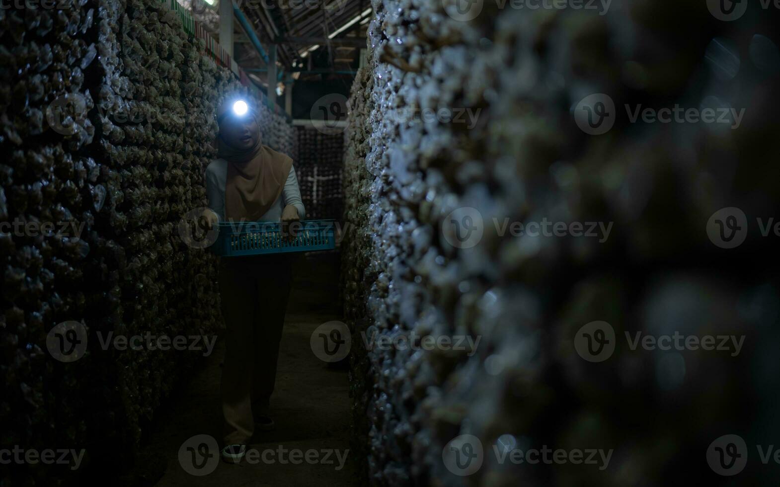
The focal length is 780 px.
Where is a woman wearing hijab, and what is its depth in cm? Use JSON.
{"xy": [250, 276], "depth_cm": 343.4}
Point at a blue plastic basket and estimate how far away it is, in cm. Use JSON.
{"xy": [273, 239], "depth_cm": 337.2}
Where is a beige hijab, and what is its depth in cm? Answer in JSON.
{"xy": [253, 180], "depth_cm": 352.0}
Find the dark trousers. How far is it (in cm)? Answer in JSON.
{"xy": [250, 336], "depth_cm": 345.9}
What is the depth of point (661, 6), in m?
1.604
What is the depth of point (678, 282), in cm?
161.0
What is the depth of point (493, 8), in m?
1.862
